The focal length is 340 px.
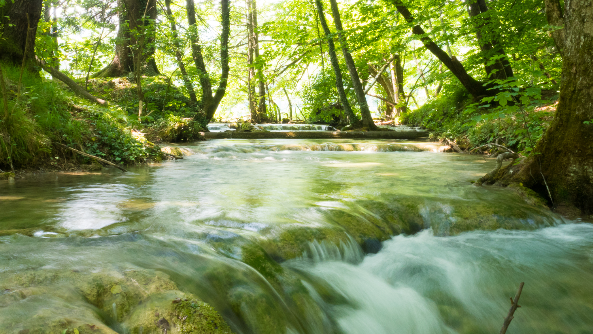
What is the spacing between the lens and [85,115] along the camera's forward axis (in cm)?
714

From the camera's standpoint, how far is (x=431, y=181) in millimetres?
5391

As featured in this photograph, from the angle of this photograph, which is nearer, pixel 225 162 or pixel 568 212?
pixel 568 212

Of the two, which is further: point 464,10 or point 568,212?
point 464,10

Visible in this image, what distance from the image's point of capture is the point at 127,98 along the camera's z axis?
47.6ft

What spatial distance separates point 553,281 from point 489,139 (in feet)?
22.7

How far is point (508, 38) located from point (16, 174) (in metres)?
11.9

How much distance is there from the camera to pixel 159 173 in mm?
6219

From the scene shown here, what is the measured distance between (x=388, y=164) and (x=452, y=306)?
17.3 ft

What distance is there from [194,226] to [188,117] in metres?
11.7

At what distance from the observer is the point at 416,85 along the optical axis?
14.7m

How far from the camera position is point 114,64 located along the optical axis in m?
16.8

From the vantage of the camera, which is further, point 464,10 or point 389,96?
point 389,96

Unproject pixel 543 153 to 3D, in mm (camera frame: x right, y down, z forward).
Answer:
(2989, -160, 4070)

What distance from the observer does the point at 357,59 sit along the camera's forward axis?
781 inches

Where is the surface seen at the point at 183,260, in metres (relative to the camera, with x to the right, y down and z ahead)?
(-0.74, 0.61, 2.20)

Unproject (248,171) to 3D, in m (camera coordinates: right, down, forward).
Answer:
(-0.98, 0.08, 6.79)

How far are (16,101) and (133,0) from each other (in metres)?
11.3

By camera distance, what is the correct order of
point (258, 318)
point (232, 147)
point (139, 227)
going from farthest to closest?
point (232, 147) > point (139, 227) > point (258, 318)

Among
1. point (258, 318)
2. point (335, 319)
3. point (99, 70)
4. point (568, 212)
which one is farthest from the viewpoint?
point (99, 70)

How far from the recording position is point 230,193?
4484 millimetres

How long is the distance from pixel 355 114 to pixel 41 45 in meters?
13.5

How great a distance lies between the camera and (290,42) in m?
15.1
